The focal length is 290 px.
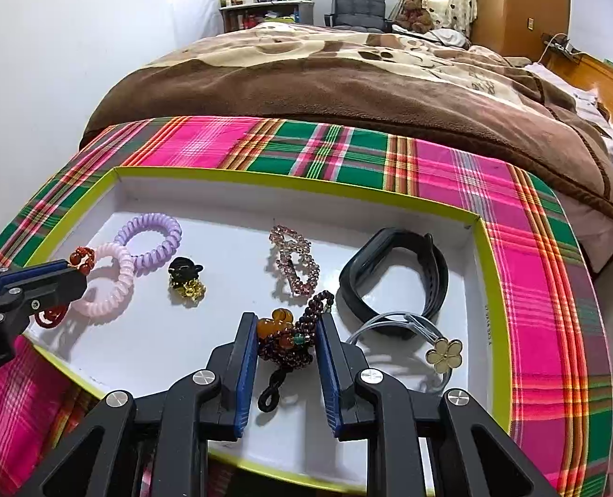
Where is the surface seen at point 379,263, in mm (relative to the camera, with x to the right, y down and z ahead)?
(44, 9, 169)

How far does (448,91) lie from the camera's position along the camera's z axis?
1.943 feet

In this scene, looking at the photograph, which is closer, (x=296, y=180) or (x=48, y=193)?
(x=296, y=180)

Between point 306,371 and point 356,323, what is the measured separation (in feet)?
0.119

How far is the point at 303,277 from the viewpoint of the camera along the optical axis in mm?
161

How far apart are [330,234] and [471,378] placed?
120 mm

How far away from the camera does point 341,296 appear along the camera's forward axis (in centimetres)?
15.4

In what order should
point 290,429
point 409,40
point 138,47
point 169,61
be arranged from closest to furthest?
point 290,429
point 169,61
point 409,40
point 138,47

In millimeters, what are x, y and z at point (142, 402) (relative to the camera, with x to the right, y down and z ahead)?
(-45, 44, 63)

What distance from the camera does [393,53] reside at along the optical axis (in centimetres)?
77.6

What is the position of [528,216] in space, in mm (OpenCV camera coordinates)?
(203, -29, 204)

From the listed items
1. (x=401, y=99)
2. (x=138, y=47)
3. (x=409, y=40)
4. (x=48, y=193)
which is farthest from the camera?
(x=138, y=47)

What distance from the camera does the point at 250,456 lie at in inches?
3.92

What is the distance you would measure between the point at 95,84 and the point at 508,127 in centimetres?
177.9

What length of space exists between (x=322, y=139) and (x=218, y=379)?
0.250 m

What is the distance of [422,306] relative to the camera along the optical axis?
150mm

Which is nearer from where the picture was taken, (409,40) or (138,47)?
(409,40)

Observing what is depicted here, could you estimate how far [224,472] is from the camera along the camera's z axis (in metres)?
0.094

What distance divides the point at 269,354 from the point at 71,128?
1.607 m

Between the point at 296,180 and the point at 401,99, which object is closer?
the point at 296,180

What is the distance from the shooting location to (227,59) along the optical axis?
66.1cm

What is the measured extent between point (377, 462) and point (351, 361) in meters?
0.039

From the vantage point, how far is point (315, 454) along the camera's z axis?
10.1 cm
